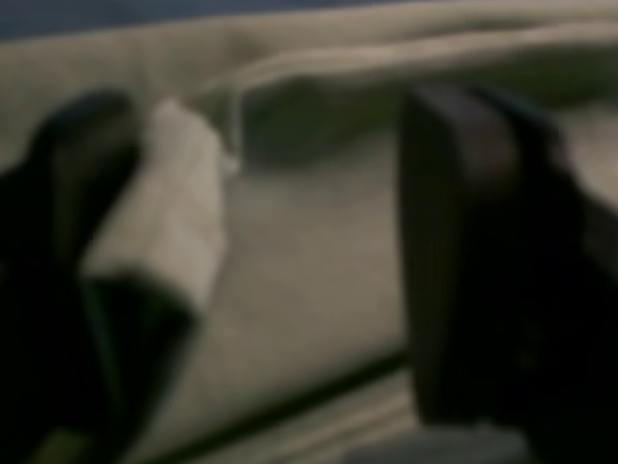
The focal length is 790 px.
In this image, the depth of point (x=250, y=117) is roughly 0.170 m.
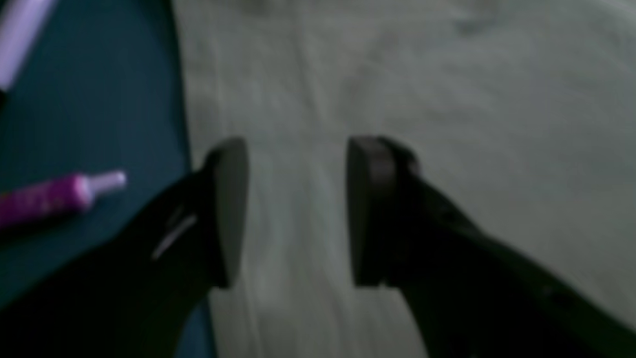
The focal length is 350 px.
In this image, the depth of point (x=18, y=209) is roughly 0.149 m.
